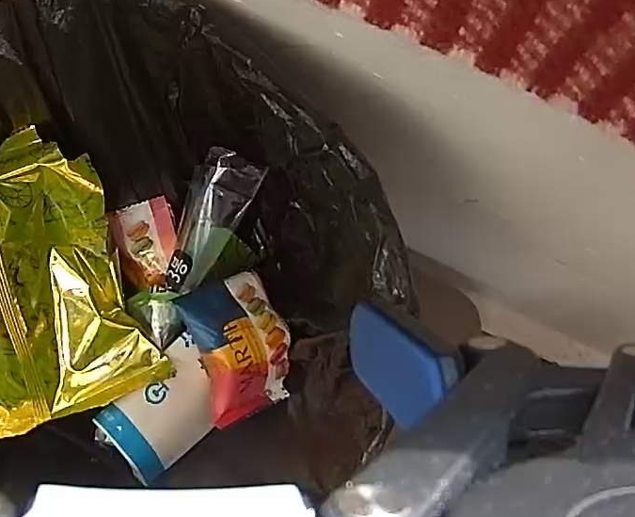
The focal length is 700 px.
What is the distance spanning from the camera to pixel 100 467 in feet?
1.215

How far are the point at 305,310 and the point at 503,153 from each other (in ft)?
0.463

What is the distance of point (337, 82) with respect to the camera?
302 mm

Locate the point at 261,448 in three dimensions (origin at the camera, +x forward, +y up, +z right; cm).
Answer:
(38.2, -10.6, -2.8)

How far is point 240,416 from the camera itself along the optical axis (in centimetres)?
37.3

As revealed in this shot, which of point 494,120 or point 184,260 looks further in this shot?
point 184,260

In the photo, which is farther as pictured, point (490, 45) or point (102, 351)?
point (102, 351)

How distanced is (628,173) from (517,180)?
62 millimetres

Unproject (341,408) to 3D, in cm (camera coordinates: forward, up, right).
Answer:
(33.2, -7.2, 1.3)

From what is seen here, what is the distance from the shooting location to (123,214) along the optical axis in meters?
0.387

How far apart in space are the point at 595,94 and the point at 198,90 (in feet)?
0.679

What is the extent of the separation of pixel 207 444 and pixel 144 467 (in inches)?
1.57

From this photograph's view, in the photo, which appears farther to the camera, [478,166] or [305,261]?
[305,261]

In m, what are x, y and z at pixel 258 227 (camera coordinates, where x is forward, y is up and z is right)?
(0.394, 0.018, -0.033)

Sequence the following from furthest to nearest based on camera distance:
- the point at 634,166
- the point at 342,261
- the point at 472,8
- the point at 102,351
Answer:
the point at 102,351 → the point at 342,261 → the point at 634,166 → the point at 472,8

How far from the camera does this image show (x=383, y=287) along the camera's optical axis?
26.3 cm

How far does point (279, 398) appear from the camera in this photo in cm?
39.1

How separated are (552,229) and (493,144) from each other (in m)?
0.079

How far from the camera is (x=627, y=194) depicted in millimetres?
275

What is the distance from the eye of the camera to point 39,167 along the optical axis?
325 millimetres

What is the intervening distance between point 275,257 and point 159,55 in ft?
0.472

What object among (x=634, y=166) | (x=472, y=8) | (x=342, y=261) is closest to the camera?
(x=472, y=8)

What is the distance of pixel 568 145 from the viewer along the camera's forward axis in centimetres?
26.0
